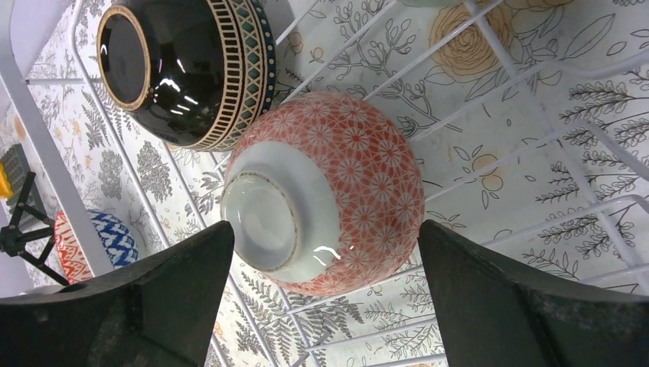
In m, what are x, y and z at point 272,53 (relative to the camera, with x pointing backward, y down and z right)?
(-0.189, -0.076, -0.032)

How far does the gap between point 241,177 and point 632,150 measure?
16.9 centimetres

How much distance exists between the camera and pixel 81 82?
0.372m

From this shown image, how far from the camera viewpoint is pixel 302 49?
0.707ft

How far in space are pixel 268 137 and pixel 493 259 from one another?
103mm

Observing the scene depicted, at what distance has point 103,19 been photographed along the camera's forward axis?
6.87 inches

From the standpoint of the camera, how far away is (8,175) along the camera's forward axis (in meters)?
0.551

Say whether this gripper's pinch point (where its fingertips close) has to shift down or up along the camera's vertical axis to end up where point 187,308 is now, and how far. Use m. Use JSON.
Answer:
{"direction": "down", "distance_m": 0.019}

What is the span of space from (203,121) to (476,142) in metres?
0.149

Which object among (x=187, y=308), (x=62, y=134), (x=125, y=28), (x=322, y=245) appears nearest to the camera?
(x=187, y=308)

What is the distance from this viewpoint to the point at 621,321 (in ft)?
0.155

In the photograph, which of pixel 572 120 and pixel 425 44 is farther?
pixel 425 44

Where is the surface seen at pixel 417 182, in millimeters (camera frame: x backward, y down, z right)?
(-155, -2, 42)

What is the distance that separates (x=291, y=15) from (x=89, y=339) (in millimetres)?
209

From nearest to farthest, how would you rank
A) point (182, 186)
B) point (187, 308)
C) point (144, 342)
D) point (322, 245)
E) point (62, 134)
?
1. point (144, 342)
2. point (187, 308)
3. point (322, 245)
4. point (182, 186)
5. point (62, 134)

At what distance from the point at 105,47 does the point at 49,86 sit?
0.346m

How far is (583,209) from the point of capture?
0.154 m

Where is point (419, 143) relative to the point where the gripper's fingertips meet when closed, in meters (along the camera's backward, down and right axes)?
(-0.039, -0.043, 0.053)

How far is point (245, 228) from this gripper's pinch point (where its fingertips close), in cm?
3.7

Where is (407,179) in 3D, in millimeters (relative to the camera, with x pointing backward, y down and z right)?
(-149, -4, 36)

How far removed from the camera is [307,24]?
210mm

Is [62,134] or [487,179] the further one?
[62,134]

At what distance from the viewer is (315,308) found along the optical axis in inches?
10.15

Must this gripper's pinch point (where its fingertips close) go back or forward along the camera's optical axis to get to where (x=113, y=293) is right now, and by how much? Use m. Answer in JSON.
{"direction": "back", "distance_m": 0.079}

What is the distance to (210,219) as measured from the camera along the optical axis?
0.304 metres

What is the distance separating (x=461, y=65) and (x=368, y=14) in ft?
0.201

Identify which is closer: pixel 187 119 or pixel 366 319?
pixel 187 119
